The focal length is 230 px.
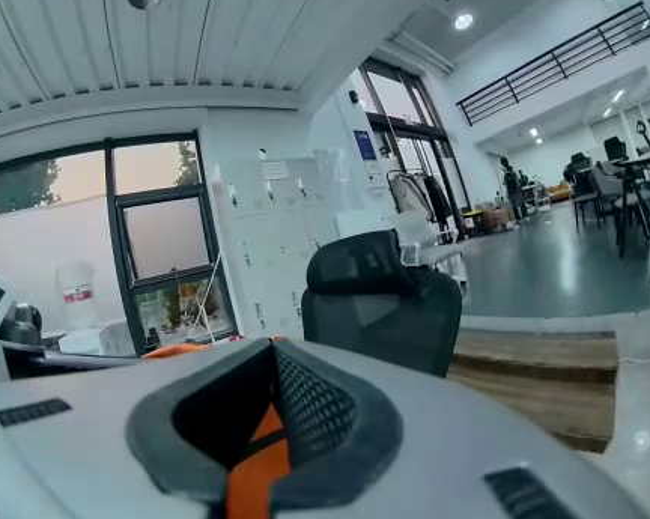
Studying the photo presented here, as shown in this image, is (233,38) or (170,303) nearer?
(233,38)

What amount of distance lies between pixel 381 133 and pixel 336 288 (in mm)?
3836

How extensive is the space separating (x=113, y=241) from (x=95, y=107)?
124.9cm

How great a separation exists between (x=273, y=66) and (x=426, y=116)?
4251 mm

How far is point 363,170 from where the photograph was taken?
280.3 centimetres

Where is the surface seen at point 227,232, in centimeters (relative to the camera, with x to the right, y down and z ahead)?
(-72.9, -19.7, 160.7)

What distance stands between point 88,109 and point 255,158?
5.393 feet

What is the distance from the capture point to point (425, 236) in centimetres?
245.8

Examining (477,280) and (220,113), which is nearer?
(220,113)

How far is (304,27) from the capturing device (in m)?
1.357

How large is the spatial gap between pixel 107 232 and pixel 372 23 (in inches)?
115.91

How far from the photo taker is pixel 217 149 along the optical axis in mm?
1839

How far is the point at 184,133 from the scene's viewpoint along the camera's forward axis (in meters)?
1.875

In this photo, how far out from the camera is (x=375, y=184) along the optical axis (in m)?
2.899

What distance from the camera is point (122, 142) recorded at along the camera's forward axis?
1.508 meters

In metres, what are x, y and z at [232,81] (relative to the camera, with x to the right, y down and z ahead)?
(-0.869, -1.784, 1.746)

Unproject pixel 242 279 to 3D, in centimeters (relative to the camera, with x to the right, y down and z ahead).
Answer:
(-55.5, 14.3, 149.6)

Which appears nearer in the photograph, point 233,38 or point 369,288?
point 369,288

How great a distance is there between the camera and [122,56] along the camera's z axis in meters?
0.888

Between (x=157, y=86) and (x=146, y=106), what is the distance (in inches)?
9.75

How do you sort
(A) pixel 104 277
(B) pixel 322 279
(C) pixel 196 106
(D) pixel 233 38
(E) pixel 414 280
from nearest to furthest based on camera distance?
(E) pixel 414 280 → (B) pixel 322 279 → (D) pixel 233 38 → (A) pixel 104 277 → (C) pixel 196 106

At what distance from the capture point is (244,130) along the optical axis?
1.985 m

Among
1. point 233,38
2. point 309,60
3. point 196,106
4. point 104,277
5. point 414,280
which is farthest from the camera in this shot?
point 309,60
